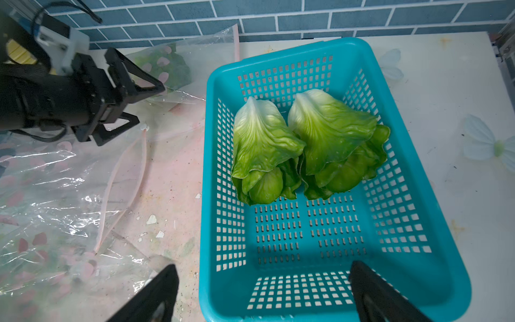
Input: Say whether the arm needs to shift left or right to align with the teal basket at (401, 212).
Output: right
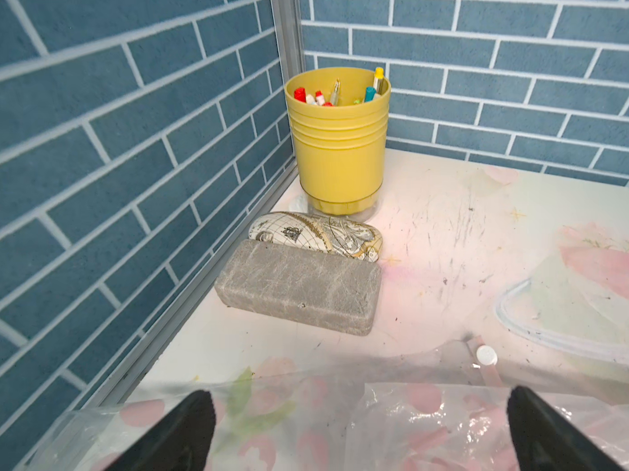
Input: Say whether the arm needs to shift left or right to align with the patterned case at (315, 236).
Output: left
